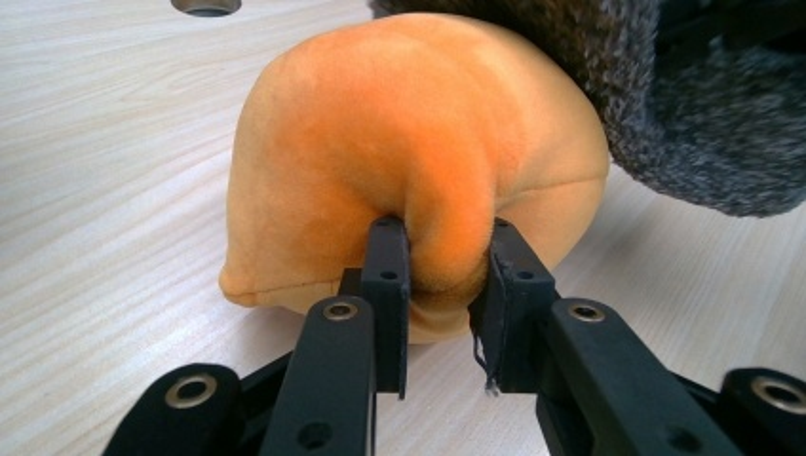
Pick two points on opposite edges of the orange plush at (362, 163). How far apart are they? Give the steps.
Physical size ≈ 9.5 cm
Endpoints: (236, 136), (593, 214)
Apparent size = √((593 − 236)² + (214 − 136)²) = 365 px
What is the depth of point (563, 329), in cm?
6.6
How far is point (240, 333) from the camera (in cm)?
16.4
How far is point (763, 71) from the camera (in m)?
0.120
